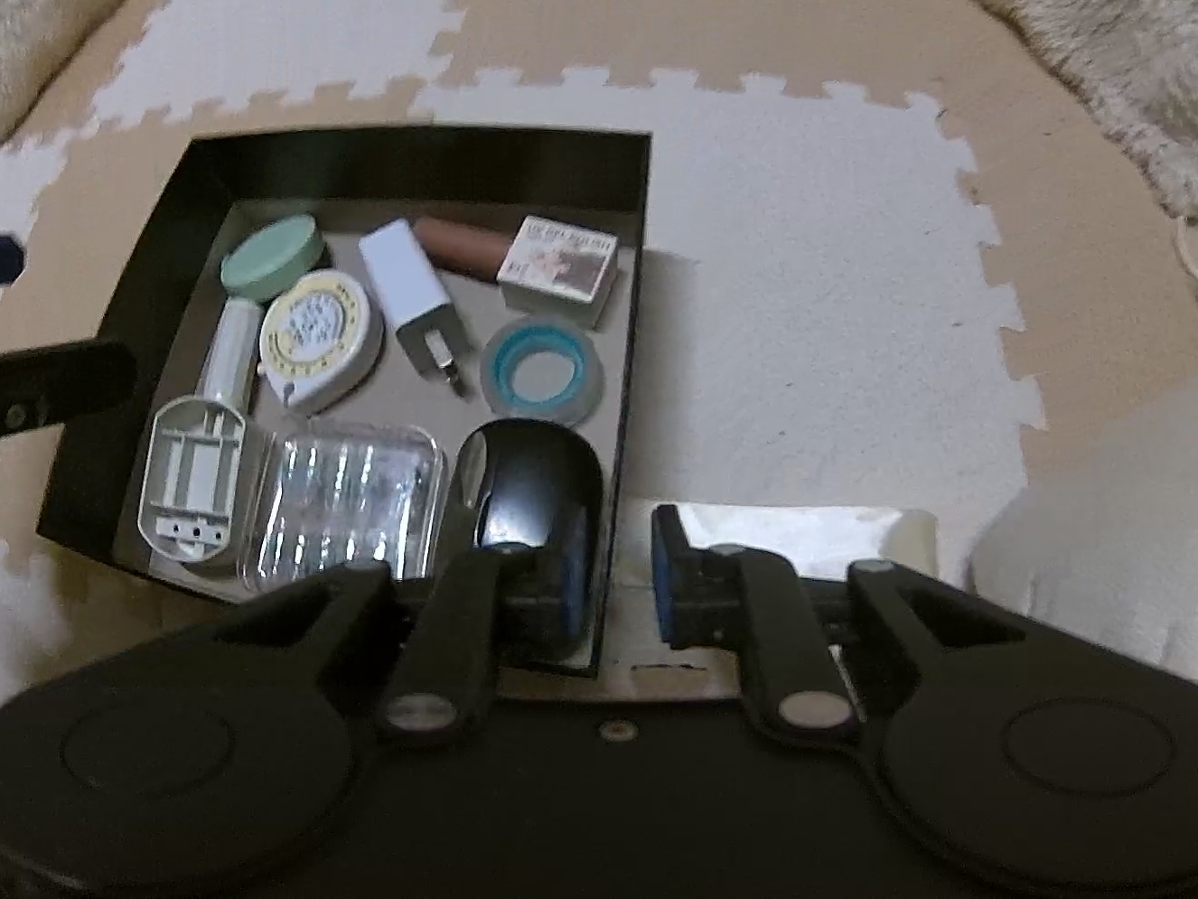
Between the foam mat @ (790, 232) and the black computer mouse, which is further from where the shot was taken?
the foam mat
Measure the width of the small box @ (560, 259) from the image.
about 4.3 cm
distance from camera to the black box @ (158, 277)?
about 22.3 cm
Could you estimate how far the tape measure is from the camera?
about 24.4 cm
